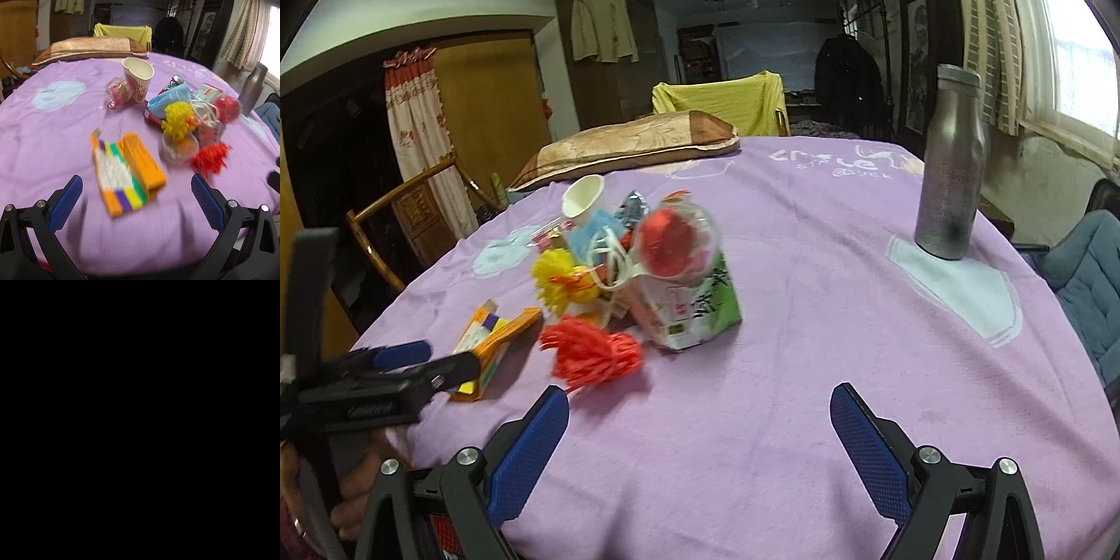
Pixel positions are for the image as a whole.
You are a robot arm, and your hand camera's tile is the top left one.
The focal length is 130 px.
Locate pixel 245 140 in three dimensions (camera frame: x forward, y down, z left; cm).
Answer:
(26.2, 0.3, -27.0)

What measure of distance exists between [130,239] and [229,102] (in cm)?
22.3

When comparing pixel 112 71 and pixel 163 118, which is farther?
pixel 112 71

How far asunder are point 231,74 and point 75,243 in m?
1.840

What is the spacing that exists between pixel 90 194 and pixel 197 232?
0.133 m

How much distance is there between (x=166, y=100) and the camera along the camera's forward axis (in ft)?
0.625

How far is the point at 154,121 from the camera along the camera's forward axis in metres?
0.234

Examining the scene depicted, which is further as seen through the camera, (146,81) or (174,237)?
(146,81)

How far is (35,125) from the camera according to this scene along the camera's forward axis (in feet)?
0.648

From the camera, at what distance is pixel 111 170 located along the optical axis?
0.140 meters

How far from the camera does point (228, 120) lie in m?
0.172

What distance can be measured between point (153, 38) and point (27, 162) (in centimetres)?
276.0

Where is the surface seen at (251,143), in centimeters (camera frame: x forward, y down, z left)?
(26.0, 1.0, -29.6)

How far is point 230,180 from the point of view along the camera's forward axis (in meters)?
0.175

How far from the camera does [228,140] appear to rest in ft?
0.820

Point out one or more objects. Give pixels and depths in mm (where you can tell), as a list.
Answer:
- paper cup (138, 78): 213 mm
- flattened orange carton (125, 170): 147 mm
- clear plastic cup (180, 149)
- purple tablecloth (30, 140): 173 mm
- red pompom (210, 158): 141 mm
- blue mask (169, 100): 186 mm

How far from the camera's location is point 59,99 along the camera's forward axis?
263 millimetres

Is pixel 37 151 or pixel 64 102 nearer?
pixel 37 151
